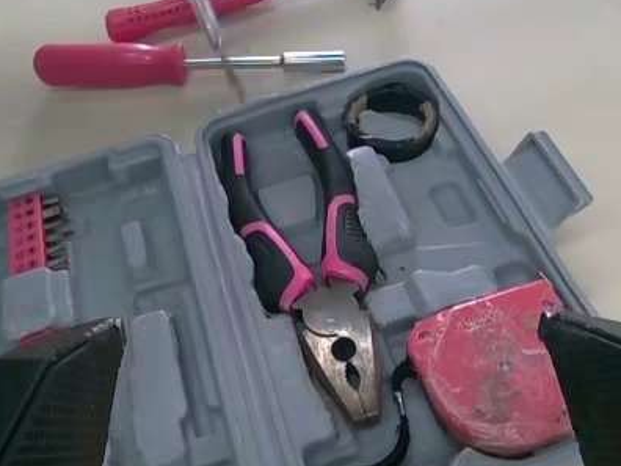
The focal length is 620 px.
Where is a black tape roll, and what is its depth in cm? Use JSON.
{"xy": [391, 113], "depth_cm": 29.5}
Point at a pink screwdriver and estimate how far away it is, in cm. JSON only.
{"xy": [130, 65], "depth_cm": 34.5}
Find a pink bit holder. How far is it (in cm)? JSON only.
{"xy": [38, 234], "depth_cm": 27.4}
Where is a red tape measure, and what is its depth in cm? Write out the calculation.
Pixel: (491, 374)
Endpoints: (474, 298), (523, 454)
Span in pixels = sqrt((523 - 474)^2 + (454 - 298)^2) = 164 px
True span ≈ 5.7 cm
Depth = focal length * true span / span in pixels = 620 * 5.7 / 164 = 21.5 cm
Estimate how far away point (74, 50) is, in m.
0.351
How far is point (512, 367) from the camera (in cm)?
20.7
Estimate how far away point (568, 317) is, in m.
0.097
